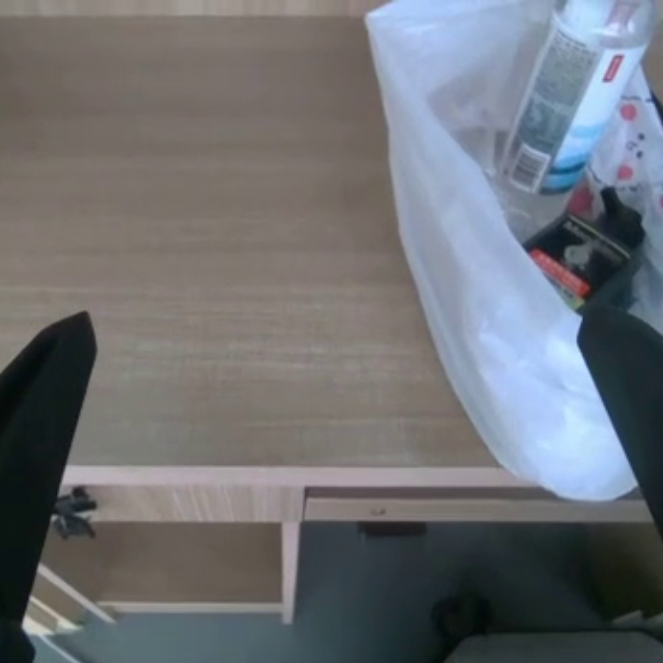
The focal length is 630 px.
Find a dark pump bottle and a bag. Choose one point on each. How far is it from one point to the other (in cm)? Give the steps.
Dark pump bottle: pixel (585, 251), depth ≈ 40.2 cm
Bag: pixel (457, 46), depth ≈ 44.8 cm
Difference in the image plane ≈ 16.9 cm
Depth difference = 44.8 - 40.2 = 4.6 cm
Distance = sqrt(difference in the image plane^2 + depth difference^2) = sqrt(16.9^2 + 4.6^2) = 17.5 cm
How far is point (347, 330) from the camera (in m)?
0.414
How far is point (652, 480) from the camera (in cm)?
10.6
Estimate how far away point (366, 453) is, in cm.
36.7
